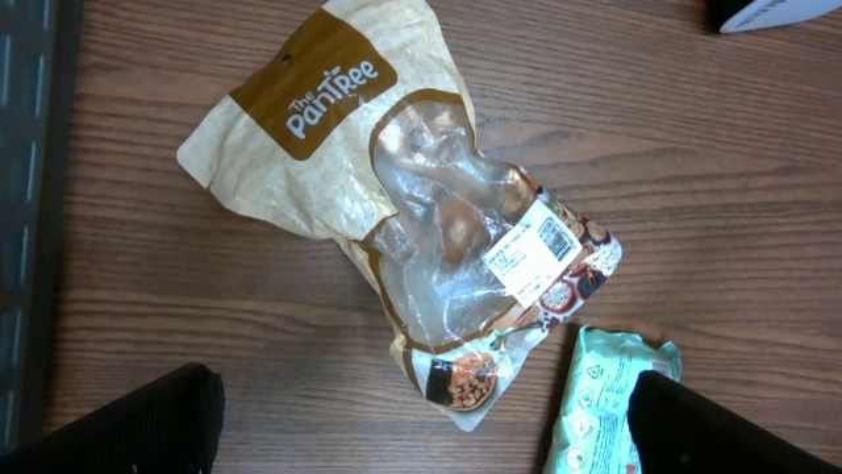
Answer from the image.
If you scatter-plot the objects' pixel coordinates on matplotlib's default y-up axes without inverting them, which of the mint-green foil packet at x=592, y=448 or the barcode at x=557, y=237 is plotted lower?
the barcode
If this picture were rotated 90 degrees clockwise, which of the barcode at x=557, y=237 or the mint-green foil packet at x=592, y=448 would be further left?
the mint-green foil packet
